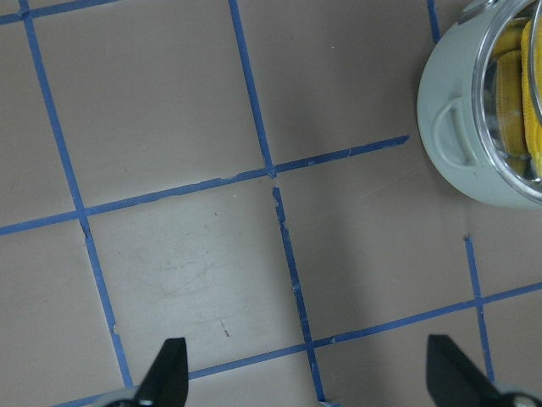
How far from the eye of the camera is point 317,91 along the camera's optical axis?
0.488 m

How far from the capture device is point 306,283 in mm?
513

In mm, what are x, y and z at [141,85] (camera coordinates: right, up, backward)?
(-158, 143, -470)

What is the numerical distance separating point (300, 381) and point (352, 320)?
0.109m

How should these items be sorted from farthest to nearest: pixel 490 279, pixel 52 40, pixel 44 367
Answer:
1. pixel 490 279
2. pixel 44 367
3. pixel 52 40

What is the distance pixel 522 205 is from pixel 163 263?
0.417m

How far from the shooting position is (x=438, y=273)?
20.72 inches

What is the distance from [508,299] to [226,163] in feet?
1.398

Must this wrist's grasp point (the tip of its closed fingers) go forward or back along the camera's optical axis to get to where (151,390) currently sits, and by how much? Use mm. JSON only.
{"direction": "back", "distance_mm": 48}

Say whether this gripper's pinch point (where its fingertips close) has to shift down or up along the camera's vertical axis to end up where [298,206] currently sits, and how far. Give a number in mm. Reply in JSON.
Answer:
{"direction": "up", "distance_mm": 56}

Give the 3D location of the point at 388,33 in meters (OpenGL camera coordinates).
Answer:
(0.143, 0.213, -0.488)

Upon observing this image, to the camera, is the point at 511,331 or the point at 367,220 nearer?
the point at 367,220

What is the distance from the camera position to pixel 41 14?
45.3cm

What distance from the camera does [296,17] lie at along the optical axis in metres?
0.477

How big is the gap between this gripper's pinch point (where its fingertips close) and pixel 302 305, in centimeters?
36.4

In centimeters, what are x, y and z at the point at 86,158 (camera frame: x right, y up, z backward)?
(-22.5, 5.6, -47.4)

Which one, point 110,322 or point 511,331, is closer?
point 110,322

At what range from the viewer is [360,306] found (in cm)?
52.2

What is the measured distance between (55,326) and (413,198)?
48.4 cm

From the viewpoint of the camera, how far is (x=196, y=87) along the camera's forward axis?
1.561 ft

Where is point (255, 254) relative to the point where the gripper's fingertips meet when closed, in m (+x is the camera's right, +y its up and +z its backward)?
(-0.035, -0.006, -0.343)

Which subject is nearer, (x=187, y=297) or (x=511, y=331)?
(x=187, y=297)

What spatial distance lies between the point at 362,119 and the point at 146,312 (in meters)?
0.366

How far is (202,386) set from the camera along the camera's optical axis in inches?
20.30

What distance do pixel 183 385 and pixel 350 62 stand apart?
44.2 centimetres

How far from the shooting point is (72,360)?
1.633ft

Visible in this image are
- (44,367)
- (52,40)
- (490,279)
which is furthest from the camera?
(490,279)
